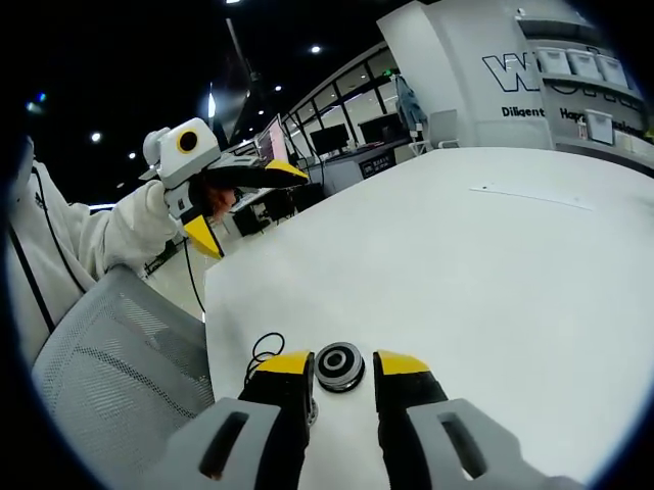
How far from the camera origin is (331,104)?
12.212 ft

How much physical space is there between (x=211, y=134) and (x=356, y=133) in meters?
4.215

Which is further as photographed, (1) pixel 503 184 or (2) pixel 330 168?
(2) pixel 330 168

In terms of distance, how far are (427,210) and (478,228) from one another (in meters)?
0.126

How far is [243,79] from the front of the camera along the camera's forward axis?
0.446 metres

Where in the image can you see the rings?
[268, 346]

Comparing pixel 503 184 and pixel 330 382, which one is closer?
pixel 330 382

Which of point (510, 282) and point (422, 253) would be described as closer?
point (510, 282)

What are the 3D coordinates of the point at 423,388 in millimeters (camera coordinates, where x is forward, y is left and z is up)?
(65, -33, -52)

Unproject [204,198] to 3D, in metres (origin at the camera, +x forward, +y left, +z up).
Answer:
(0.234, 0.168, 0.067)

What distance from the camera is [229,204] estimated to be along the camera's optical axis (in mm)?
247

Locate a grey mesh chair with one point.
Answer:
[101,368]

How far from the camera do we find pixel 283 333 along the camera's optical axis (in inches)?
9.37

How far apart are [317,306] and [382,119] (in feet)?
10.544

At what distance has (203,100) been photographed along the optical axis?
234.9 centimetres

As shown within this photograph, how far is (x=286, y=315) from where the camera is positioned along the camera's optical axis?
0.265 metres

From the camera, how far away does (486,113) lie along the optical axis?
1306 millimetres

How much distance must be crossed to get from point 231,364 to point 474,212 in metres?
0.430

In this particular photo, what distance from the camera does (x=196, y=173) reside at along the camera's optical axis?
0.658ft
